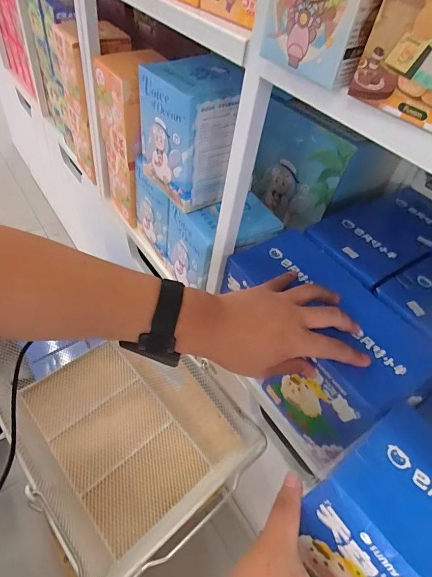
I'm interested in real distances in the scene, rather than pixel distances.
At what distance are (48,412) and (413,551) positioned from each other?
20.28 inches

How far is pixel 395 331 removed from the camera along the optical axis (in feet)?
1.52

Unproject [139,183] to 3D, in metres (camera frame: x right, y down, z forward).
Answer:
(-0.133, -0.182, 0.615)

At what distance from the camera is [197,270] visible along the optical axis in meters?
0.54

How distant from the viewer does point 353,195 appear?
0.62m

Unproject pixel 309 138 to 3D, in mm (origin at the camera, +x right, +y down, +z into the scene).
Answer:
(147, -237, 578)

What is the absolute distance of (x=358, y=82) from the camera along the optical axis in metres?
0.24

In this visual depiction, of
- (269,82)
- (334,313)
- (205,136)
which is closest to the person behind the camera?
(269,82)

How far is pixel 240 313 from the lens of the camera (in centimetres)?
36.0

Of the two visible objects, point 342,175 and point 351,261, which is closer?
point 351,261

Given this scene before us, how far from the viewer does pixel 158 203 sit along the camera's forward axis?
579 millimetres

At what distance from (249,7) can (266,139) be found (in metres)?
0.32

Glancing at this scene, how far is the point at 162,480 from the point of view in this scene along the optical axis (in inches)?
21.87

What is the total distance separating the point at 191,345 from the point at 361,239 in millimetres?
320

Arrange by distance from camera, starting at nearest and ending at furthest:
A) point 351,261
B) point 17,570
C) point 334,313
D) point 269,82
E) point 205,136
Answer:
1. point 269,82
2. point 334,313
3. point 205,136
4. point 351,261
5. point 17,570

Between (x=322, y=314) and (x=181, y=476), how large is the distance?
1.169 feet

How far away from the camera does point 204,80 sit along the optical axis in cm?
45.5

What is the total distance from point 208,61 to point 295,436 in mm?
527

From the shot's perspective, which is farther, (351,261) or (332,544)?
(351,261)

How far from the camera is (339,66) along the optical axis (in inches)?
9.41

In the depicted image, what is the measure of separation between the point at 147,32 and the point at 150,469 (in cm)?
96.8

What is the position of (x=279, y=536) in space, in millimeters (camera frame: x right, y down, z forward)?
(49, 196, 296)

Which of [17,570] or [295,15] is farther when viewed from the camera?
[17,570]
